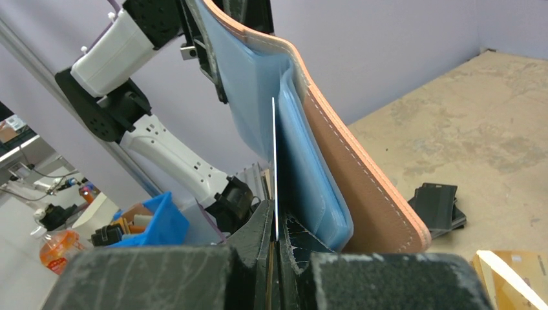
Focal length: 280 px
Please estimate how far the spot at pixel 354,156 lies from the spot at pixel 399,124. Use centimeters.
65.9 centimeters.
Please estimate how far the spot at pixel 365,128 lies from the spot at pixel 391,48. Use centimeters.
23.8 centimeters.
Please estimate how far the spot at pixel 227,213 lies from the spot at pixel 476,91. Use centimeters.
62.8 centimeters.
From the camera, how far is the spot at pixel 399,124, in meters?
0.691 meters.
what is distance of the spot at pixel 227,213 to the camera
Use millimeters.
529 millimeters.
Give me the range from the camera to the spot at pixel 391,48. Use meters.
0.765 meters.
